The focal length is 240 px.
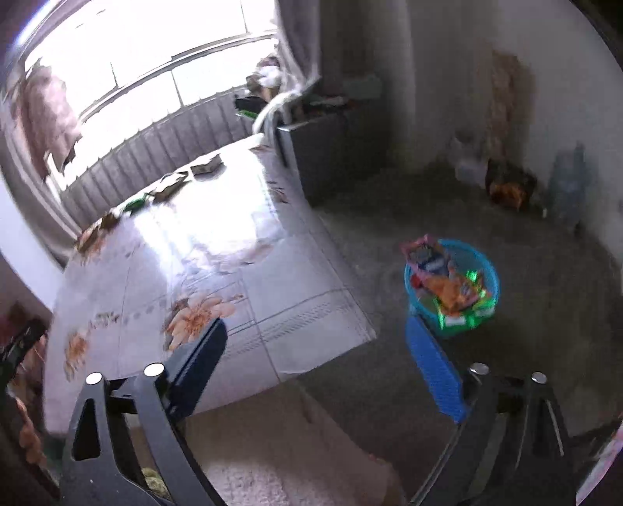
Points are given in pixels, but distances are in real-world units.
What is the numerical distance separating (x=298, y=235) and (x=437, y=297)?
1.192ft

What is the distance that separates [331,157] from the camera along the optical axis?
3.295ft

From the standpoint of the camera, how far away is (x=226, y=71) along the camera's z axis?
1.47 metres

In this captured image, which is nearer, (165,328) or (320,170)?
(165,328)

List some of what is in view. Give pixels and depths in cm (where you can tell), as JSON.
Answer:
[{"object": "round blue plastic basket", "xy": [490, 273], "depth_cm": 48.2}, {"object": "grey concrete floor", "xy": [545, 331]}]

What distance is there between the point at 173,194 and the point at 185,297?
0.33m

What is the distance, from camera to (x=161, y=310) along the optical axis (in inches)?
9.43

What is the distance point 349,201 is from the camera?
3.599ft

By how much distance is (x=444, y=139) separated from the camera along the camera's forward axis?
1.16 m

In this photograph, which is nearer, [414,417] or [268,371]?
[268,371]

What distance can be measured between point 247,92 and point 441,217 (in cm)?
148.8

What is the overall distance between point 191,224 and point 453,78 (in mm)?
1446

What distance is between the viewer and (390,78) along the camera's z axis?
920mm

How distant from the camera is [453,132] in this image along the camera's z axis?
1152 mm

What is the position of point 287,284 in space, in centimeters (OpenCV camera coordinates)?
(-3.1, 2.9, 23.6)

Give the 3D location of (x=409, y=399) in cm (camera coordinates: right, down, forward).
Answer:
(23.9, 37.5, 51.2)

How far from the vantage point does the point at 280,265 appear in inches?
10.03

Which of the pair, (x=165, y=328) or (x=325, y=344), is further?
(x=165, y=328)
